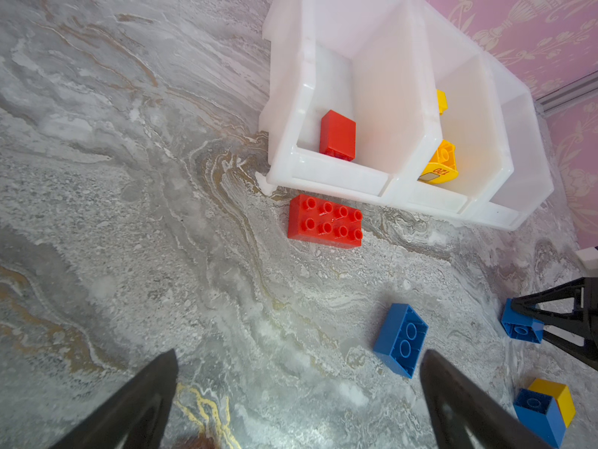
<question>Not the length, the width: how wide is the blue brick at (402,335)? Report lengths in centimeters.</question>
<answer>3.9 centimeters</answer>
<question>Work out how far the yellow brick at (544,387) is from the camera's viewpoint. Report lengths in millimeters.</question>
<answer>331 millimeters</answer>
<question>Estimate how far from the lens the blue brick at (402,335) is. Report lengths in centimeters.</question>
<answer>22.4 centimeters</answer>
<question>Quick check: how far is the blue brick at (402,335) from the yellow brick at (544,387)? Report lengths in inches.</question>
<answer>10.9 inches</answer>
